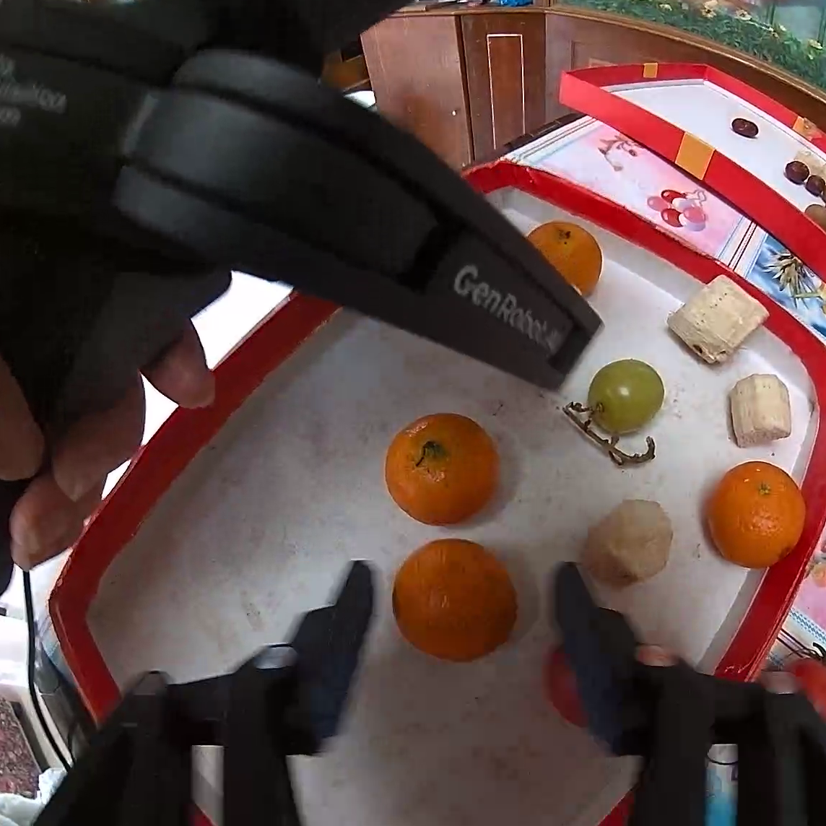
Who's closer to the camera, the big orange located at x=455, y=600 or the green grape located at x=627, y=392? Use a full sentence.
Comparing how far the big orange located at x=455, y=600 and the green grape located at x=627, y=392 are from the camera, the nearer is the big orange.
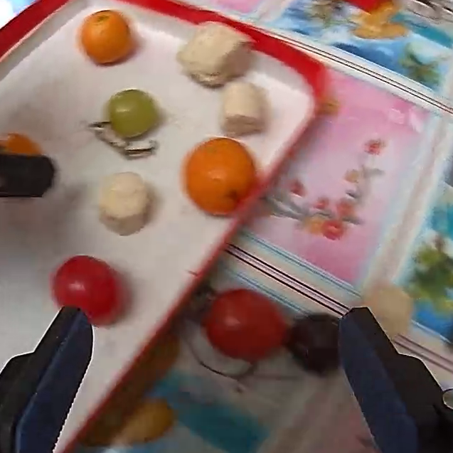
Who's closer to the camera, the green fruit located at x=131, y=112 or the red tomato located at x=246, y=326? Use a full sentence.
Comparing how far the green fruit located at x=131, y=112 and the red tomato located at x=246, y=326 are from the camera, the nearer is the red tomato.
